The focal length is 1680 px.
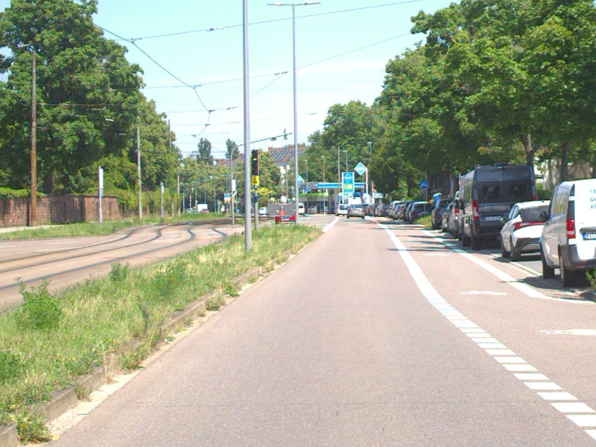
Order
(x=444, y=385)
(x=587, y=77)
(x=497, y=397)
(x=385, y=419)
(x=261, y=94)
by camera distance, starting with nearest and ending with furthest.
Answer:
(x=385, y=419), (x=497, y=397), (x=444, y=385), (x=261, y=94), (x=587, y=77)

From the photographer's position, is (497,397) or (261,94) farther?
(261,94)

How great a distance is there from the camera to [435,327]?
1977cm

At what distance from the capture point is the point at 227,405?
12.5m

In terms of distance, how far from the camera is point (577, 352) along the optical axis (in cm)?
1662

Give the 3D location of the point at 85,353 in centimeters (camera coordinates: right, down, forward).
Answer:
(-179, 109, 1422)

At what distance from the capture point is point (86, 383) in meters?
12.5

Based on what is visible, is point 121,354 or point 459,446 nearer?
point 459,446

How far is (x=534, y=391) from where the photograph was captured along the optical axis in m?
13.4

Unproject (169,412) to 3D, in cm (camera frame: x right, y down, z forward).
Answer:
(-92, 134, 1205)

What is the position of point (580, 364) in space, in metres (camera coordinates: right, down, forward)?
(2.63, 1.30, 15.57)

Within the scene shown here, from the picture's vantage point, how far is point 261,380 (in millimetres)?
13993

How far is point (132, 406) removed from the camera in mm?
12357

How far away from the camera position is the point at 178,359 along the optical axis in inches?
623

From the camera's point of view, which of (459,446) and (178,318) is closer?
(459,446)

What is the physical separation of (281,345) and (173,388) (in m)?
3.74

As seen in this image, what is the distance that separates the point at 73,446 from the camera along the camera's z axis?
10453 millimetres

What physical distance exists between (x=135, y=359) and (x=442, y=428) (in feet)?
13.3

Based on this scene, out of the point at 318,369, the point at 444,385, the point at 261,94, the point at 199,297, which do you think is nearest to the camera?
the point at 444,385

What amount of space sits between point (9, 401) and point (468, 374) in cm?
500

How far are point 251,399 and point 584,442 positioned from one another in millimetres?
3050

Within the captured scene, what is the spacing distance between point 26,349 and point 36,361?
189 cm

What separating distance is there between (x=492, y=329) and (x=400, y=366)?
14.6 feet
